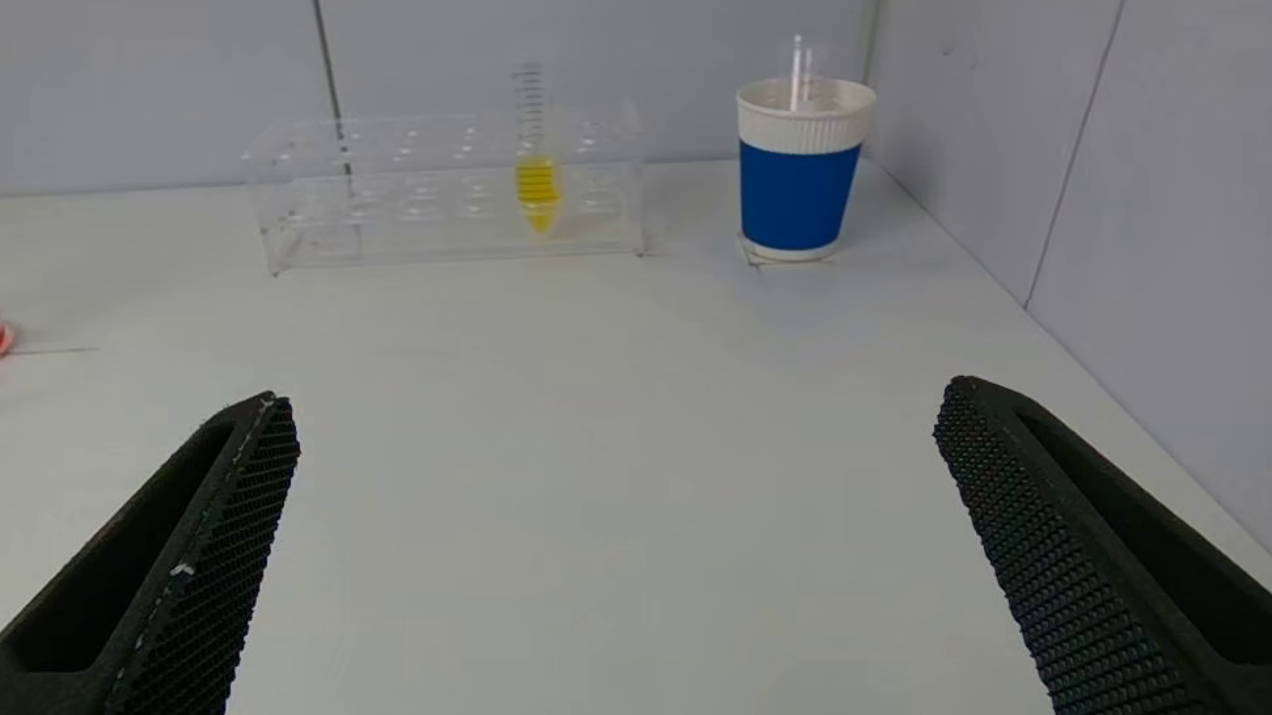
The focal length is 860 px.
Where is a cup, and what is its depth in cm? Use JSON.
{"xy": [803, 113], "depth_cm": 45.4}
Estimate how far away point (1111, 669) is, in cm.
8.5
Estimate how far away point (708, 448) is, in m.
0.370
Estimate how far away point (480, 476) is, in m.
0.361
